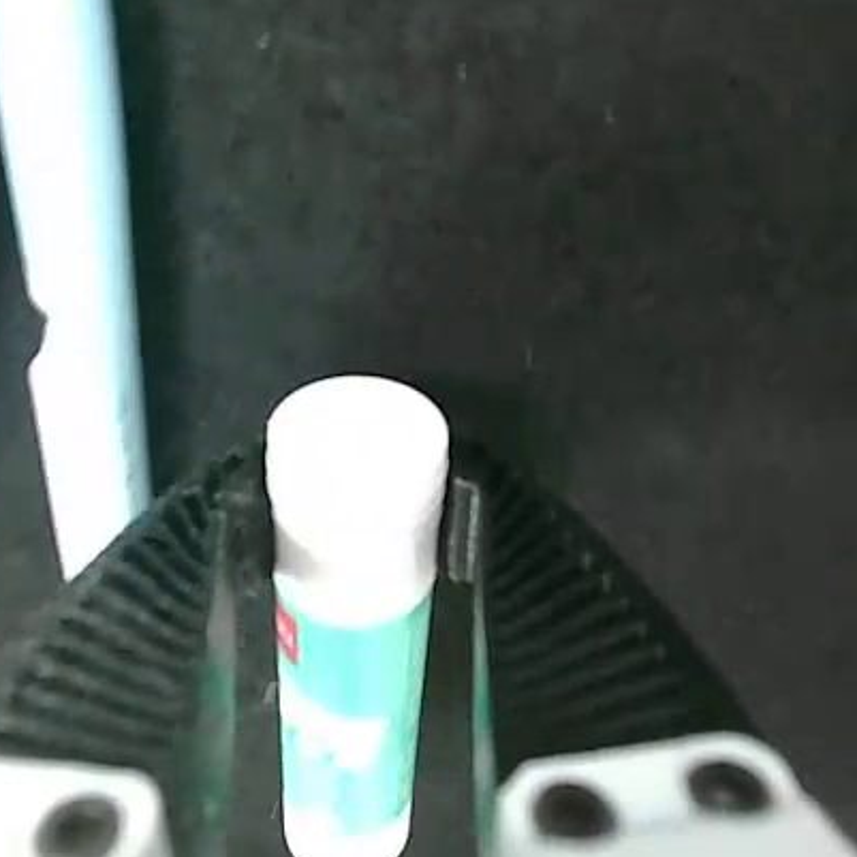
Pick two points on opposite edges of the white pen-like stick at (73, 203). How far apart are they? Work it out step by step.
Actual span ≈ 1.3 cm
Endpoints: (15, 210), (127, 197)
Span in the image = √((127 − 15)² + (210 − 197)²) = 113 px
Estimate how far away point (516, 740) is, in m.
0.084
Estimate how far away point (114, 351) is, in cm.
12.4
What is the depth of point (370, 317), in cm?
11.9
